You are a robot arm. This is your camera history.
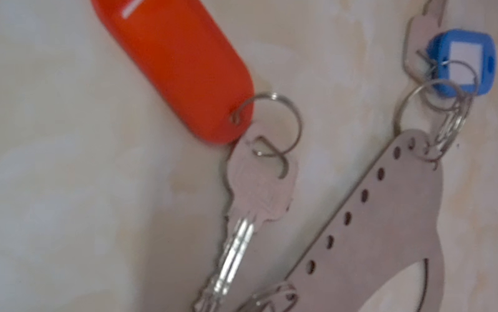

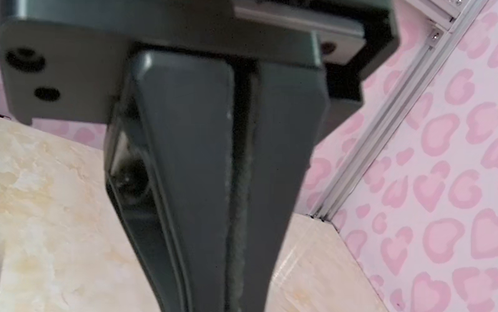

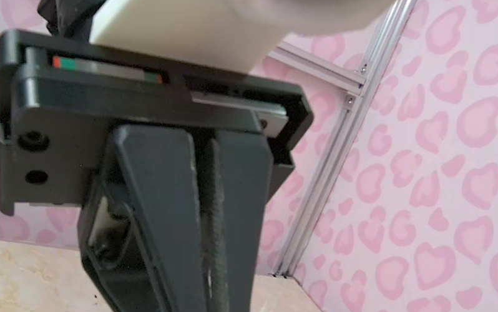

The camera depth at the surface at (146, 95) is 11.9 centimetres.
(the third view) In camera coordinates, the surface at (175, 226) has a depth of 10.8 centimetres.
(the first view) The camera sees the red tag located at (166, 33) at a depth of 9.9 centimetres.
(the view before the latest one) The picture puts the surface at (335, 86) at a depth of 13.7 centimetres.
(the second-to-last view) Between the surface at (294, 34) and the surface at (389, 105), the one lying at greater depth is the surface at (389, 105).
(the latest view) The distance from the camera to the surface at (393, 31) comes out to 86.6 centimetres.
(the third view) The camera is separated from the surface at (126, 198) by 11.2 centimetres.
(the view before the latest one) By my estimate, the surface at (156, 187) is 9.1 centimetres from the camera.
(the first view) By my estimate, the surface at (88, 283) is 8.7 centimetres from the camera.
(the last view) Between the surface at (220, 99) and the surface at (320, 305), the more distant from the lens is the surface at (320, 305).
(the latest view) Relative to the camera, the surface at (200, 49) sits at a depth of 13.2 centimetres.
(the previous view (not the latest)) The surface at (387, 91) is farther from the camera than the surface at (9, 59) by 76.0 centimetres.
